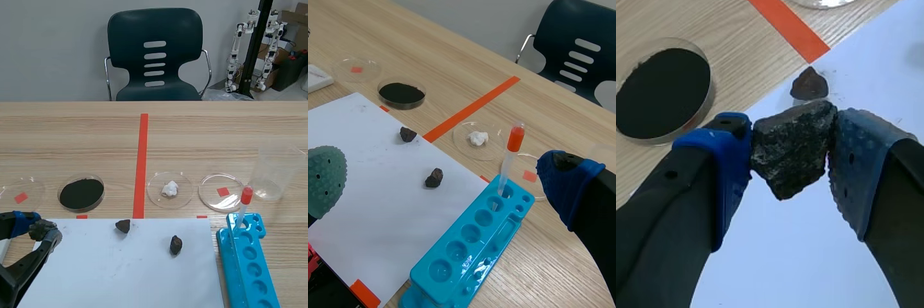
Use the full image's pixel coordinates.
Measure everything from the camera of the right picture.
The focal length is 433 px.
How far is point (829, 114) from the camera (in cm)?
13.8
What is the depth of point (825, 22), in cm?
32.7
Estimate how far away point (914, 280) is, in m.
0.102
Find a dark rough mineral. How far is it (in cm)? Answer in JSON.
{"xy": [794, 148], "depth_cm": 13.5}
